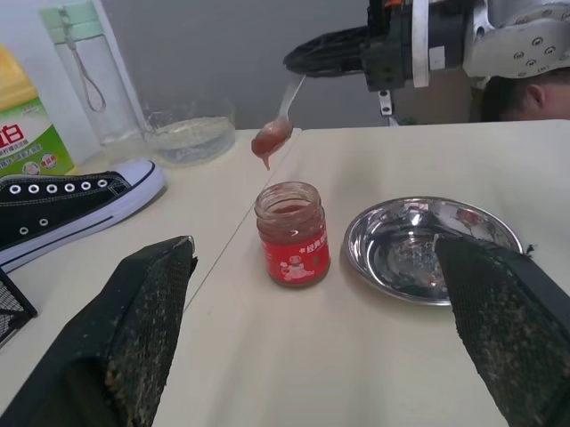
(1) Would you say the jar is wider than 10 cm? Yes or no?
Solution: no
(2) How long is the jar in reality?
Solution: The physical length of the jar comes to roughly 8.5 cm.
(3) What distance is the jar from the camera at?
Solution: The jar lies at roughly 25.9 cm from the camera.
